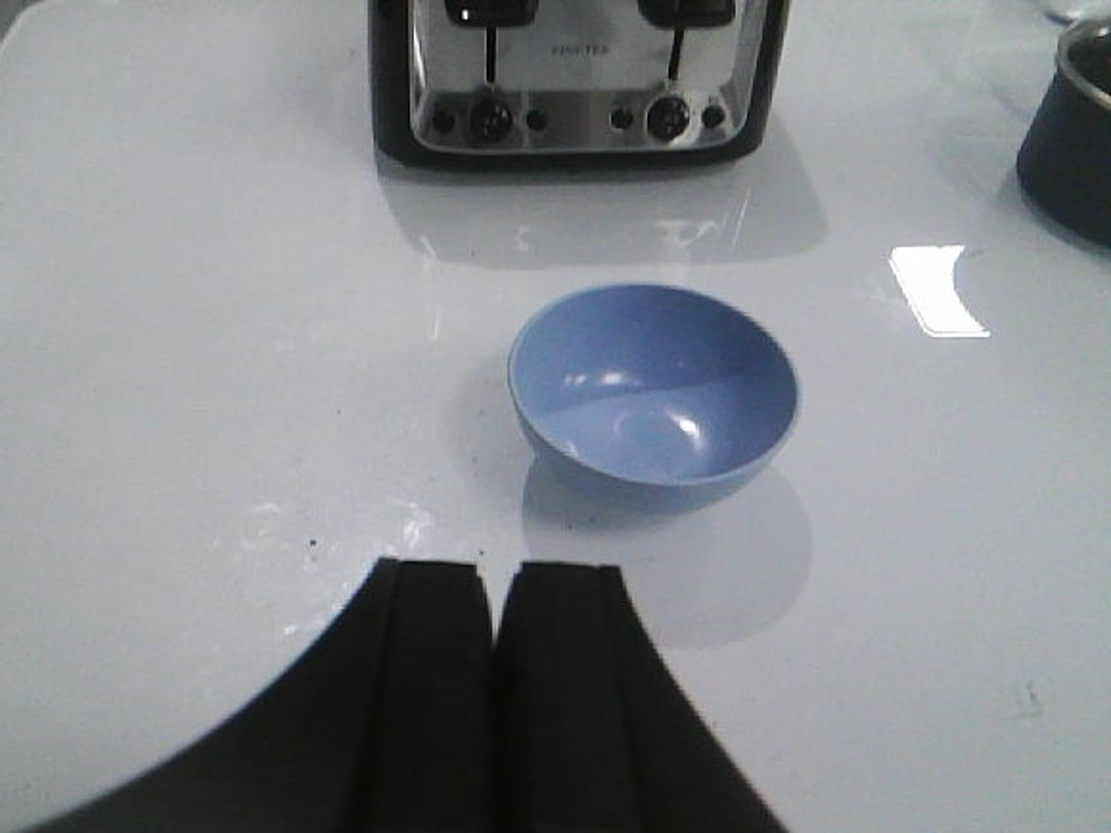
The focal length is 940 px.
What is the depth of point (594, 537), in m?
0.44
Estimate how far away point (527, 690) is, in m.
0.09
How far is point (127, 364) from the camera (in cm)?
51.5
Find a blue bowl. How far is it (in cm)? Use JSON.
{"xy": [654, 393], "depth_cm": 49.6}
